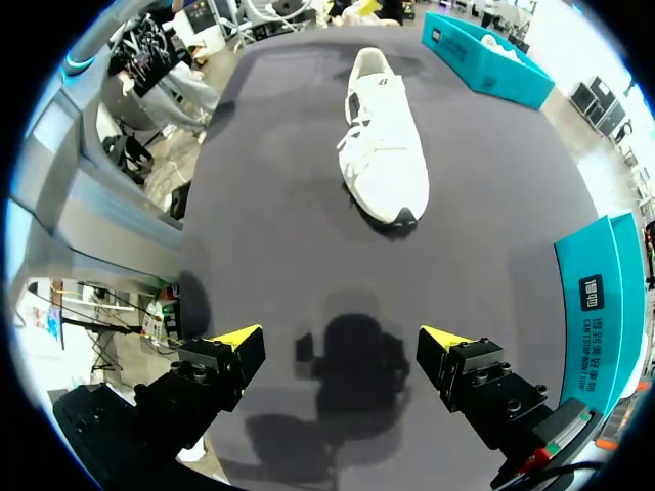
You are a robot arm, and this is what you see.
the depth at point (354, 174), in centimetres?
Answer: 24.0 cm
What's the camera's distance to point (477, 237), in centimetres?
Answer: 26.1 cm
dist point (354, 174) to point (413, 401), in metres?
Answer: 0.291 m
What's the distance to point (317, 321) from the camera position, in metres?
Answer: 0.247 m
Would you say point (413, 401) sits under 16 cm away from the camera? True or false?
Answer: False
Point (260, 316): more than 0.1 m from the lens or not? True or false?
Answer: True
